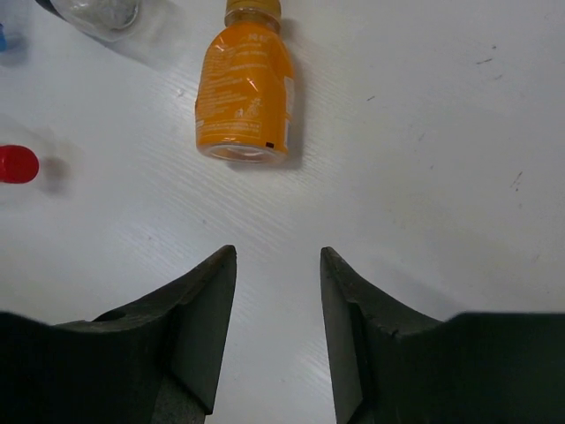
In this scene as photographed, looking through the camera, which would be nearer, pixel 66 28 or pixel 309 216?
pixel 309 216

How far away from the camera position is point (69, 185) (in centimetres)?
30.7

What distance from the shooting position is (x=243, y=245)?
0.905 feet

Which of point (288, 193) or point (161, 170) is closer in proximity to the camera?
point (288, 193)

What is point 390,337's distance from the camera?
4.3cm

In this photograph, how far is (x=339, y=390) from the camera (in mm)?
86

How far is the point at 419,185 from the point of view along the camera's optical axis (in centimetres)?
24.9

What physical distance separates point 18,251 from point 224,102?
0.255m

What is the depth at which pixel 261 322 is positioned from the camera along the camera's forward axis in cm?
27.4

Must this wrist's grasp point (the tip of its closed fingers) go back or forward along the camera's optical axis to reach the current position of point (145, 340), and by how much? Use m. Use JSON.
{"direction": "back", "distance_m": 0.092}

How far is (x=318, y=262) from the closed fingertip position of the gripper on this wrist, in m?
0.120

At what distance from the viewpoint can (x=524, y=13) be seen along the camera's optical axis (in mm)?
235

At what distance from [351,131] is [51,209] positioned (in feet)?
0.898

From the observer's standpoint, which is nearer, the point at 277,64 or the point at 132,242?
the point at 277,64

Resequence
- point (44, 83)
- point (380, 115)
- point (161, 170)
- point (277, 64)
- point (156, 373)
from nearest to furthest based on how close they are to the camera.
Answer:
point (156, 373) < point (277, 64) < point (380, 115) < point (161, 170) < point (44, 83)

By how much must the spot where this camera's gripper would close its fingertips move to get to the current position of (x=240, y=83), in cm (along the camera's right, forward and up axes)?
(-2.6, 7.0, 9.9)

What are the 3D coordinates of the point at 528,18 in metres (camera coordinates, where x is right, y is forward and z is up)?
(0.163, 0.234, 0.131)

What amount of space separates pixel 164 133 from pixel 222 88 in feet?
0.292

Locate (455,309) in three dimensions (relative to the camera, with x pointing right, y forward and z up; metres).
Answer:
(0.118, 0.245, -0.071)

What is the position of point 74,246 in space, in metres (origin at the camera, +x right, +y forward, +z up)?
(-0.193, 0.306, -0.033)

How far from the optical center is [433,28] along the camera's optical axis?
0.808 ft

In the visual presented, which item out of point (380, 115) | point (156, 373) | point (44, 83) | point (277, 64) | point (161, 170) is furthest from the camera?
point (44, 83)

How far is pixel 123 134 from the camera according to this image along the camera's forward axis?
296mm

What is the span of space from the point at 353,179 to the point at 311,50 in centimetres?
10.4

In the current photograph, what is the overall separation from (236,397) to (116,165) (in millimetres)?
219

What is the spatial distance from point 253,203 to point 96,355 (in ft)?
0.748

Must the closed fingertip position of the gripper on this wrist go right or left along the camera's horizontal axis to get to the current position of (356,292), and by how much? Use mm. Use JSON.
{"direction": "right", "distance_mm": 23}
